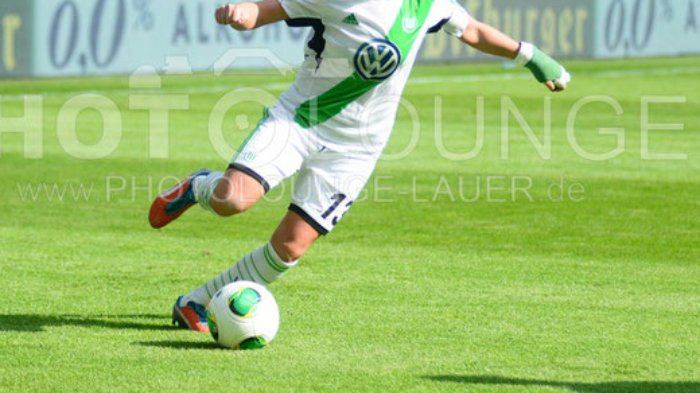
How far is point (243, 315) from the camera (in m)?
11.773
